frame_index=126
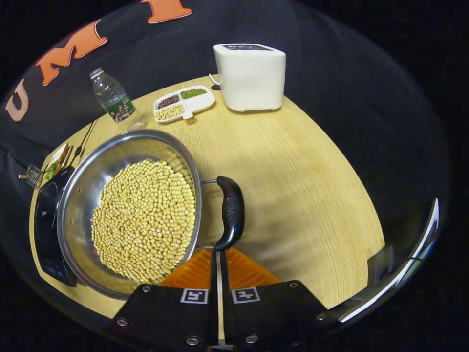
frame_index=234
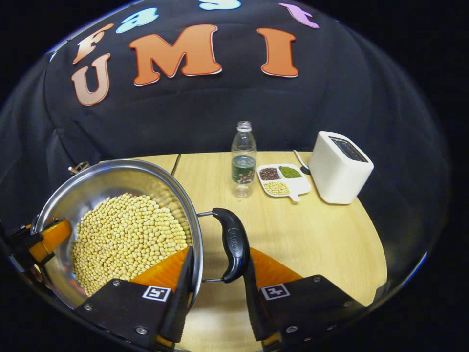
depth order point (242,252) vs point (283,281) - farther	Point (242,252)
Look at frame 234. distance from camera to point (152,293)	5.5 cm
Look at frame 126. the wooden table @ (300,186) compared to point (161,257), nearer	Point (161,257)
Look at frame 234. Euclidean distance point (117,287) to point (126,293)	0.9 cm
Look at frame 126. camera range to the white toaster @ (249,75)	21.7 cm
